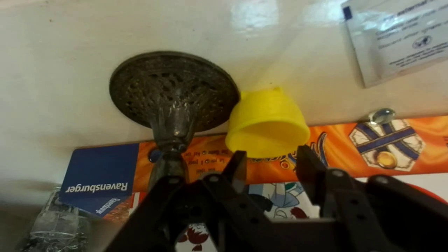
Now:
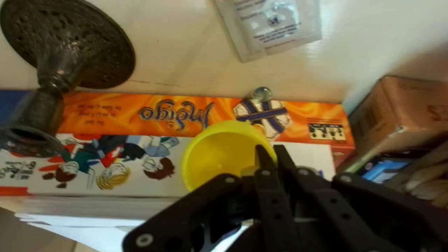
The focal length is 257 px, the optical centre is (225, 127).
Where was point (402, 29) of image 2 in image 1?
out of view
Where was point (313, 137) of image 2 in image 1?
out of view
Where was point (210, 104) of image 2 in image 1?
[322, 134]
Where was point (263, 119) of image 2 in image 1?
[389, 145]
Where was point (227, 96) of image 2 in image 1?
[338, 122]
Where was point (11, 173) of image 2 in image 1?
hidden
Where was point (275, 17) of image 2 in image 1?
[424, 38]
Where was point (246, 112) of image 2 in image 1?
[366, 139]
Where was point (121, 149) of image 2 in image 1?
hidden
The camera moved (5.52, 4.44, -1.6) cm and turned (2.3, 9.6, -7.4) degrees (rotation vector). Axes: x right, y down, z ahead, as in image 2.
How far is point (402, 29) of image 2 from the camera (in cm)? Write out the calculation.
Match in image 1: out of view, so can't triangulate
Depth by eye ≈ 18.5 cm
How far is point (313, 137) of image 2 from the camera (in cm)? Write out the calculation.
Match in image 1: out of view, so can't triangulate
Depth by eye ≈ 23.1 cm
